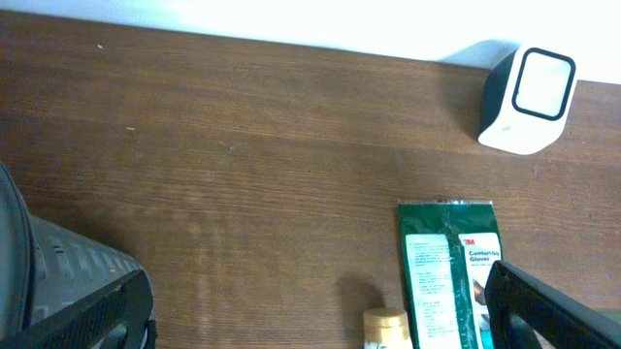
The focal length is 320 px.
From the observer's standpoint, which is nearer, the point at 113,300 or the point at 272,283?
the point at 113,300

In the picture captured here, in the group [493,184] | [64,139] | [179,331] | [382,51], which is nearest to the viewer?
[179,331]

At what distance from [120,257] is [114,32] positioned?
1.043ft

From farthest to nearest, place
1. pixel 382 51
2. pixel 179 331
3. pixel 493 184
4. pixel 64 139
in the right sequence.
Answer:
1. pixel 382 51
2. pixel 493 184
3. pixel 64 139
4. pixel 179 331

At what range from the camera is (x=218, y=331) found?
342 millimetres

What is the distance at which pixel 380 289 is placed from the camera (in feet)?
1.243

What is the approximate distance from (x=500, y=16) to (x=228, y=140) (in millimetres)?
385

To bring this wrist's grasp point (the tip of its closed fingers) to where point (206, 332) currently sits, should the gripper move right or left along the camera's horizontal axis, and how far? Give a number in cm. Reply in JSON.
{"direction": "left", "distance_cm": 11.4}

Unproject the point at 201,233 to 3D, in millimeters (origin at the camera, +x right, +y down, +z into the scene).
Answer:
(-129, 68, 369)

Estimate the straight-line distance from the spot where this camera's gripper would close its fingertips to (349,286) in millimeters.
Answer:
300

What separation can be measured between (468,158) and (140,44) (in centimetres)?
48.4

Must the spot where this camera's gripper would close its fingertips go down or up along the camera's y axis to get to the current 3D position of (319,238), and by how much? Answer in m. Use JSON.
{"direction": "down", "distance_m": 0.044}

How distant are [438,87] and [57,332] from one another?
1.656ft

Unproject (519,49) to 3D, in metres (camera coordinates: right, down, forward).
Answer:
(0.269, -0.162, 0.403)

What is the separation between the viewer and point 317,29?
1.433 feet

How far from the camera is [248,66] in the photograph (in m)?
0.441

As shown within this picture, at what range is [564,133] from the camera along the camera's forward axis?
0.482m

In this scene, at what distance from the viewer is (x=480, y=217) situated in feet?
1.373

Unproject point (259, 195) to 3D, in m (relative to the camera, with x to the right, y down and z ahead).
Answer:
(-0.064, 0.025, 0.391)

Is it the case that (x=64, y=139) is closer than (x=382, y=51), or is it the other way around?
(x=64, y=139)

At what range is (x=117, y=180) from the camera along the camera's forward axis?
373mm

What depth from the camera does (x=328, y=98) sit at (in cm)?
44.3

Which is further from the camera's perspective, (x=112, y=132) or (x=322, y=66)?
(x=322, y=66)

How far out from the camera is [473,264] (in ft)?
1.268

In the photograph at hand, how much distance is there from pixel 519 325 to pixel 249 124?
15.04 inches

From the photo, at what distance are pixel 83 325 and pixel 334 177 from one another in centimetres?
35.3

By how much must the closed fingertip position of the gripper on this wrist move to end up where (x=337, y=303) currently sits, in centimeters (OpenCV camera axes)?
(3.1, 11.7, 27.2)
